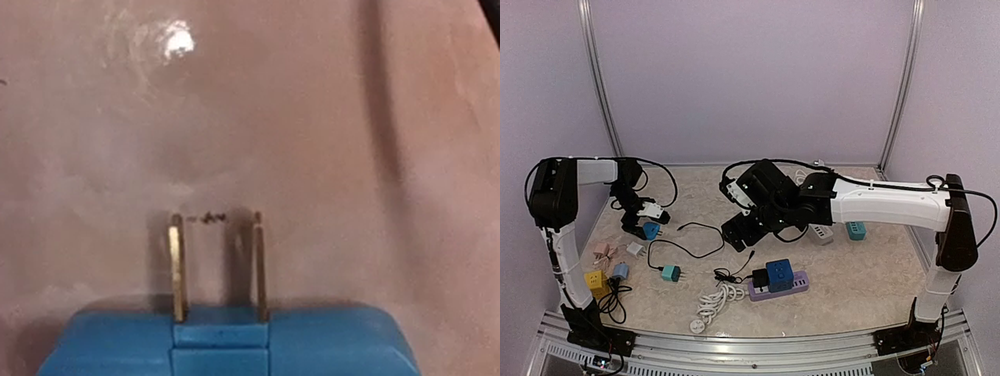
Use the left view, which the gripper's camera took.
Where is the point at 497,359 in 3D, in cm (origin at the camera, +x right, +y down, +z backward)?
(4.8, 3.3, -9.5)

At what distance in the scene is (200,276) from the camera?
0.297 feet

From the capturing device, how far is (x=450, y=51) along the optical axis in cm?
7.9

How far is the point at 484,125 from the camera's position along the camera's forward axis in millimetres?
83

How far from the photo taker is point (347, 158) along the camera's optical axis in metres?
0.08

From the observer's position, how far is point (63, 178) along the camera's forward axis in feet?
0.28

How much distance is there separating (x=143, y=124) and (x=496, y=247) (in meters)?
0.06

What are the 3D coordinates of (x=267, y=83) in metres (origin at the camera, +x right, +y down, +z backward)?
(0.003, -0.015, -0.081)

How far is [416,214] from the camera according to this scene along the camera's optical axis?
87mm

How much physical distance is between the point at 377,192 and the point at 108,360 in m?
0.05

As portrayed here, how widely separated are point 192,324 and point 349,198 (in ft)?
0.10

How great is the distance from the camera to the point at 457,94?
81mm

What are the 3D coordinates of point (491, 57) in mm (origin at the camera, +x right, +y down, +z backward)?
(38, -20, -79)

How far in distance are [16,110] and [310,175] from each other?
0.158 ft

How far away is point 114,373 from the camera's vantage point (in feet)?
0.26

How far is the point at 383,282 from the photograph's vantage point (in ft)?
0.30
